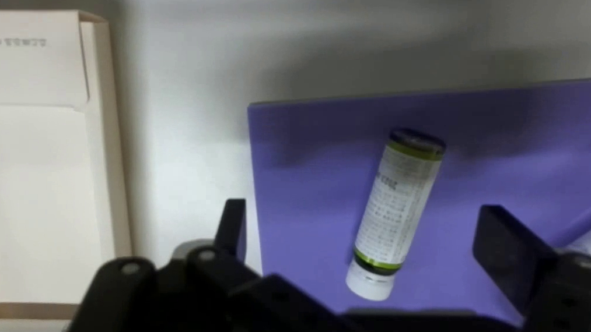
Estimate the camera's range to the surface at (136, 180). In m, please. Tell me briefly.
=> The surface at (136, 180) lies at roughly 0.20 m from the camera.
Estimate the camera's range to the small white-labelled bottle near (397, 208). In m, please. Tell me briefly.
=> The small white-labelled bottle near (397, 208) lies at roughly 0.19 m from the camera.
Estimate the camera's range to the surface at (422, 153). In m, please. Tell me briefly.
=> The surface at (422, 153) lies at roughly 0.18 m from the camera.
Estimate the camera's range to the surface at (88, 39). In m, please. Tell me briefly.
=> The surface at (88, 39) lies at roughly 0.16 m from the camera.
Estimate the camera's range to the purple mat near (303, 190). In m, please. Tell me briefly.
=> The purple mat near (303, 190) lies at roughly 0.21 m from the camera.
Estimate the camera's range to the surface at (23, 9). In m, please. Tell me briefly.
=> The surface at (23, 9) lies at roughly 0.18 m from the camera.
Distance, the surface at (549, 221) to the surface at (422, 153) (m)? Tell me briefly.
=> The surface at (422, 153) lies at a distance from the surface at (549, 221) of about 0.08 m.
